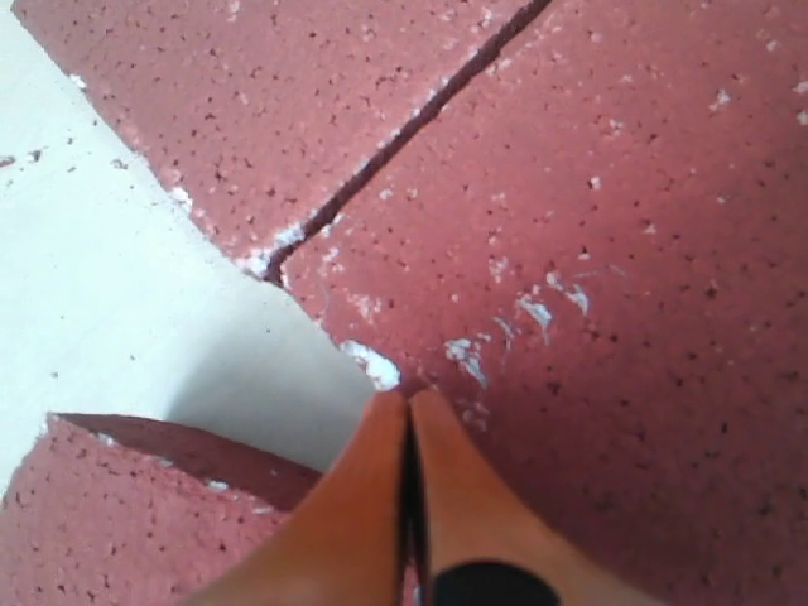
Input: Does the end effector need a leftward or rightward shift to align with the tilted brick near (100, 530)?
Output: left
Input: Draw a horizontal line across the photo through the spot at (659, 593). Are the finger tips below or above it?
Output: above
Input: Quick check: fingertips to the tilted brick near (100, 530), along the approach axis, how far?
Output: 1.0 cm
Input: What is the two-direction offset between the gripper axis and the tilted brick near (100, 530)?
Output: 6.9 cm left, 3.0 cm down
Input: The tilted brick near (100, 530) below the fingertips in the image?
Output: yes
